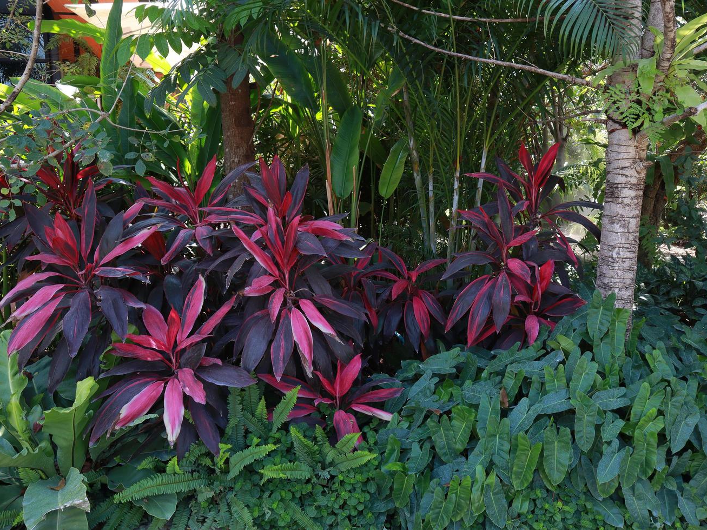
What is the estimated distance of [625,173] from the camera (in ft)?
7.34

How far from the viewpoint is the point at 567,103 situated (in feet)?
14.3

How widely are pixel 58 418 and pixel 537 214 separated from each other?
2.14 meters

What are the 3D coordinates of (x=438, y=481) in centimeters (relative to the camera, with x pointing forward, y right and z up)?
(186, 29, -73)

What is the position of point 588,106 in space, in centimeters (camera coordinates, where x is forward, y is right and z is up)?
(349, 150, 101)

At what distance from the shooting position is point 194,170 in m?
3.46

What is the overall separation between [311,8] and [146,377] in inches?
72.8

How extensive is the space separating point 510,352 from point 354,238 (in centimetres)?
78

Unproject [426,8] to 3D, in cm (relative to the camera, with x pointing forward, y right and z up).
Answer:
(274, 36, 128)

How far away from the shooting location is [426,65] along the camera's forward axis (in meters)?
2.79

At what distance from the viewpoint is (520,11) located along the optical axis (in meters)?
2.19

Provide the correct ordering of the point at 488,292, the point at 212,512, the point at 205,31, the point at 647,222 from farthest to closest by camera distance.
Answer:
the point at 647,222
the point at 205,31
the point at 488,292
the point at 212,512

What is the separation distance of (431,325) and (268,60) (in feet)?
5.45

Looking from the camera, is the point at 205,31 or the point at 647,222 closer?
the point at 205,31

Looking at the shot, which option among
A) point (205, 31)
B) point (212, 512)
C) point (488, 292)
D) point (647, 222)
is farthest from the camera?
point (647, 222)

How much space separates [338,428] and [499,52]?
1.88 meters

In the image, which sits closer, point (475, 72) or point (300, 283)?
point (300, 283)

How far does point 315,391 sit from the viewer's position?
2121 mm

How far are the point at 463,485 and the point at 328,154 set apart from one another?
1.72 meters

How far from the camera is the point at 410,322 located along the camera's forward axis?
7.62 feet

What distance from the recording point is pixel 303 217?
2.28 m

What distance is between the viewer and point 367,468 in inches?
74.6

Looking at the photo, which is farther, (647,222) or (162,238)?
(647,222)
